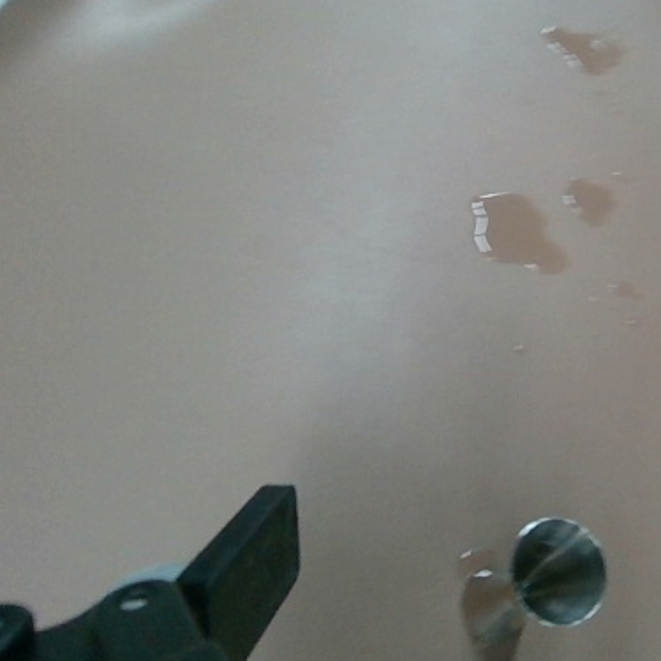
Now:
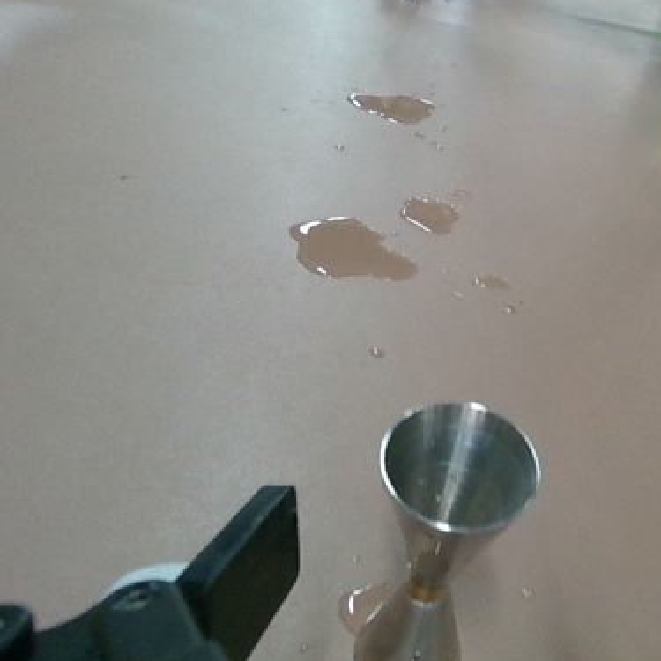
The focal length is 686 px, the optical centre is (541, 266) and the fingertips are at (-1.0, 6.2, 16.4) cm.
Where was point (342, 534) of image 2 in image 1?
[462, 505]
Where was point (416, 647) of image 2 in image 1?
[495, 628]
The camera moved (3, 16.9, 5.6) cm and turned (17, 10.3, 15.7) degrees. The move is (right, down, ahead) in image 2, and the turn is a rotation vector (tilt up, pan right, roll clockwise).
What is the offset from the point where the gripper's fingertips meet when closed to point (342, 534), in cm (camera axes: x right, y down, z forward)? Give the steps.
Same point in image 1: (462, 505)
Lens distortion: small
Corrected for the turn = (462, 505) rotated by (-17, -10.3, -15.7) degrees = (423, 815)
Parallax in y = 815 - 534 = 281 px
Pixels from centre = 815 - 266 = 549 px
Depth = (focal length * move down - pixels from centre * move ahead) / parallax = (686 * 16.9 - 549 * 5.6) / 281 = (11593.4 - 3074.4) / 281 = 8519 / 281 = 30.3 cm
Right of the camera = (x - centre x) * depth / focal length = (342 - 541) * 30.3 / 686 = -8.8 cm
Down from the camera = (y - centre y) * depth / focal length = (534 - 266) * 30.3 / 686 = 11.8 cm
Offset = (right, down, depth) - fingertips = (-8.8, 11.8, 30.3) - (-1.0, 6.2, 16.4) = (-7.8, 5.6, 13.9) cm
If I closed now, would that point be between the fingertips? no
